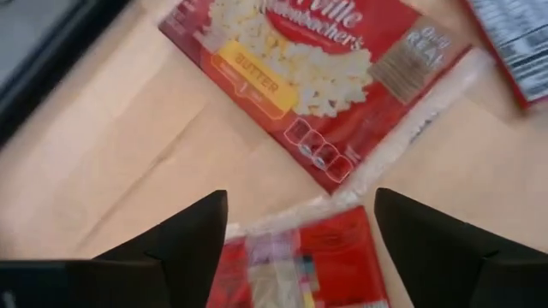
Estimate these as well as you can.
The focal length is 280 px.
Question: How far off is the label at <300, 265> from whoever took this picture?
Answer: 14.8 centimetres.

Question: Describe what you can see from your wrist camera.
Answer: Several red packages lie on a light tan surface, and the one near the top has a picture of popcorn and a yellow patch reading 'BUTTER'. Two dark gripper fingers reach in from the bottom, on either side of another red package. A dark edge runs across the upper left corner.

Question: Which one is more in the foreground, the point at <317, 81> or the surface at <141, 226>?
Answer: Should be the point at <317, 81>.

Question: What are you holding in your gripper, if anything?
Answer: Nothing appears to be held.

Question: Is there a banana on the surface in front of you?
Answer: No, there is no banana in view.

